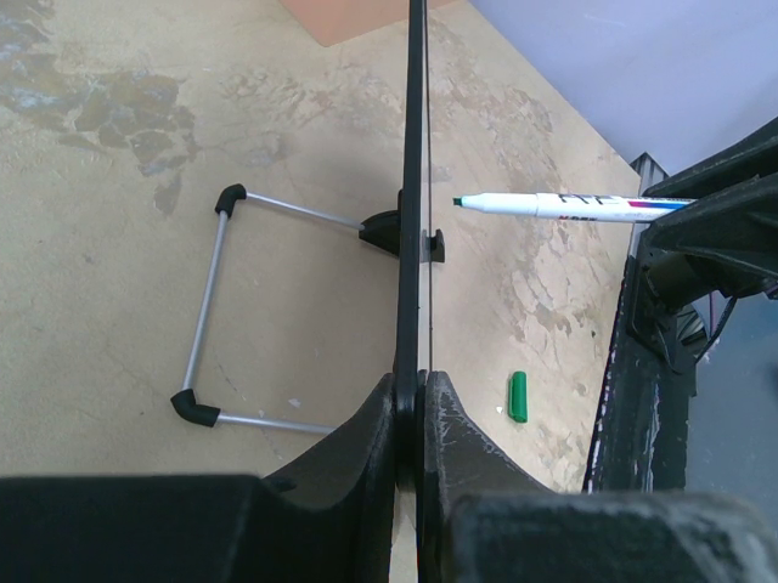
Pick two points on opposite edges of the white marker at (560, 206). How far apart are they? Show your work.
Real size ≈ 8.5 cm
Edge pixels: (453, 202), (670, 211)
Size in pixels = √((670 - 453)² + (211 - 202)²) = 217 px
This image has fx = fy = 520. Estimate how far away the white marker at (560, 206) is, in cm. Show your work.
Distance = focal length × real size / size in pixels = 520 × 8.5 / 217 = 20.4 cm
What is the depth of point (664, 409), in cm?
52.5
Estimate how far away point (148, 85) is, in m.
0.351
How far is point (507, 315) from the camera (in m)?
0.464
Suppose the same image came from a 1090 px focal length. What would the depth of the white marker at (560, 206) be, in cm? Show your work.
Distance = focal length × real size / size in pixels = 1090 × 8.5 / 217 = 42.7 cm
